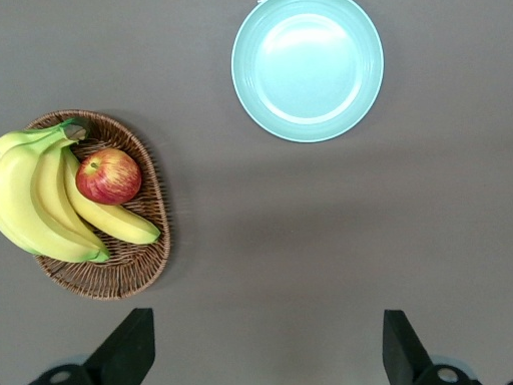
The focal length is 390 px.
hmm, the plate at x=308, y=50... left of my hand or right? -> Confirmed: right.
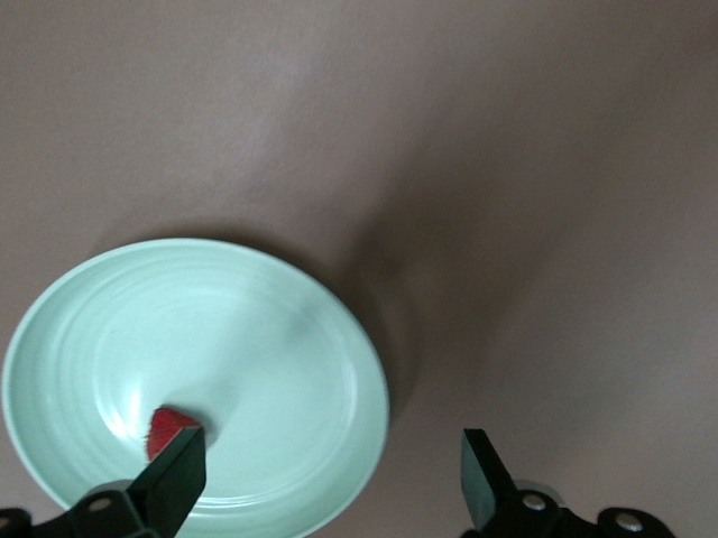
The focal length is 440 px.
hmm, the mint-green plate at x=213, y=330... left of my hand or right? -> Confirmed: left.
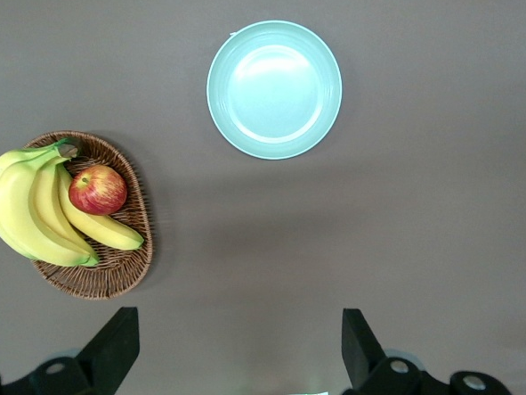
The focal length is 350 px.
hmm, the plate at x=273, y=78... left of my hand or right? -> Confirmed: right.
